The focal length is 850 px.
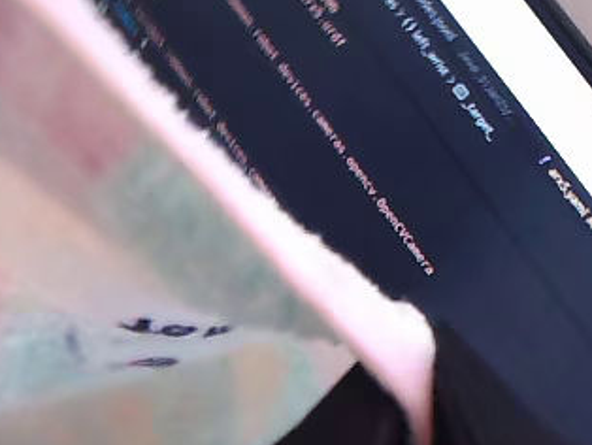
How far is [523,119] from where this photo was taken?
0.252 m

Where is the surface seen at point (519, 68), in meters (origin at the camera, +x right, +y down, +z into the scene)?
(0.068, -0.047, 0.251)

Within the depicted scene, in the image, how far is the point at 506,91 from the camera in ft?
0.831

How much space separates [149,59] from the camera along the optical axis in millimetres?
312

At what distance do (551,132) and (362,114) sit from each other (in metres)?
0.062

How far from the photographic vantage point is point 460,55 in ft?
0.846

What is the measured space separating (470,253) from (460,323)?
2.3cm

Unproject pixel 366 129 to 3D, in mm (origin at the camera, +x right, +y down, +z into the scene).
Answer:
(23, -30, 276)

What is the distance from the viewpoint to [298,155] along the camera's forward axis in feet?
0.948

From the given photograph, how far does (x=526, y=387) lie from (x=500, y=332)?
0.73 inches

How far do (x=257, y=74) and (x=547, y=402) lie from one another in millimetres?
143

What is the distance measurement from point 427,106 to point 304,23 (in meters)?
0.051

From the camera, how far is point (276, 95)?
290 millimetres

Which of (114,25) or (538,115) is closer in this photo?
(538,115)

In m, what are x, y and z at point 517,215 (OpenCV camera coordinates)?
(0.068, -0.002, 0.258)

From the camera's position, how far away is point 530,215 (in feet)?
0.839

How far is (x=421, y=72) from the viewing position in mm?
264

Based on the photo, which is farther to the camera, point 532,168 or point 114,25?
point 114,25

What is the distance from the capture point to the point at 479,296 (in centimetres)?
26.7

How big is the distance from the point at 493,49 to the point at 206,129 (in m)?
0.106
